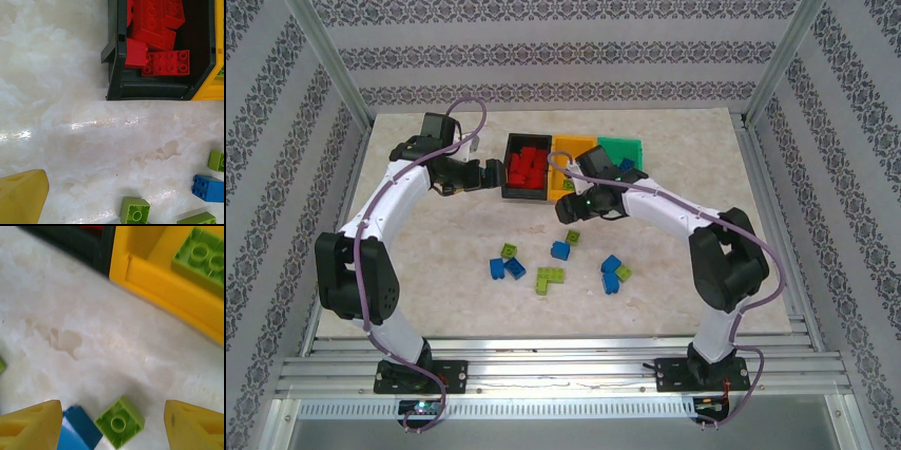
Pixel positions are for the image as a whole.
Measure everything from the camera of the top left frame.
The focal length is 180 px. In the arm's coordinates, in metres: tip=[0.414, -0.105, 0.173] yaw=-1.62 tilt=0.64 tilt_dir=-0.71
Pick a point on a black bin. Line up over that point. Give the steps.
Black bin: pixel (150, 91)
Where the gripper would land: (88, 143)
Offset right in the picture: about 0.067 m
Offset up in the picture: about 0.067 m
Picture right, in the arm's axes = (cos(yaw), sin(yaw)) = (cos(-1.62), sin(-1.62)) = (-0.049, -0.999)
Picture up, in the arm's axes = (-sin(yaw), cos(yaw)) = (0.999, -0.049)
Move = offset right * picture right + offset up * picture up = 0.067 * (-0.049, -0.999) + 0.067 * (0.999, -0.049) = (0.064, -0.070) m
New position = tip + move = (0.414, -0.105) + (0.064, -0.070) = (0.478, -0.175) m
Distance to move = sqrt(0.064^2 + (-0.070)^2) = 0.095 m
Lined up already (within 0.02 m)? 0.095 >= 0.02, so no
